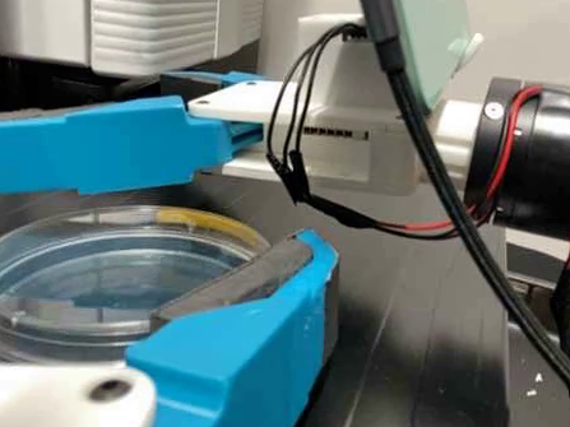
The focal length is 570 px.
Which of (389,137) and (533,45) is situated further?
(533,45)

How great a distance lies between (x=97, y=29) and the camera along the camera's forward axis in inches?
14.02

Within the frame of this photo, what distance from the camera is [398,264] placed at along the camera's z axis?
25.5 centimetres

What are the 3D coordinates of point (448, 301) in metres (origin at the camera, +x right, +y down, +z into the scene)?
(0.065, 0.035, 0.231)

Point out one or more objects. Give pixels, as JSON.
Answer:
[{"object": "petri dish", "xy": [87, 274]}]

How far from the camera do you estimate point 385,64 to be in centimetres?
12.1

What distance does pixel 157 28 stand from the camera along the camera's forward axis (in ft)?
1.202

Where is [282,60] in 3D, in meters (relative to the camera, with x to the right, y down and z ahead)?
(-0.003, -0.200, 0.740)

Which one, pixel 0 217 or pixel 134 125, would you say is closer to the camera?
pixel 134 125

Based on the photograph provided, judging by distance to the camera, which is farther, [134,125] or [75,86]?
[75,86]

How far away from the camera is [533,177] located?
185mm

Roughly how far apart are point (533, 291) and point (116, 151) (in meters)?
0.440

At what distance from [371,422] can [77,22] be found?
30.4 cm

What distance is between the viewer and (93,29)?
14.03 inches

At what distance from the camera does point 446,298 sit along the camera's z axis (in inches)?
9.16

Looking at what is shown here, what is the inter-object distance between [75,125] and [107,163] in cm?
1.8

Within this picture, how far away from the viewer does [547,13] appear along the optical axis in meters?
0.578

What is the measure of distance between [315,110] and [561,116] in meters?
0.085
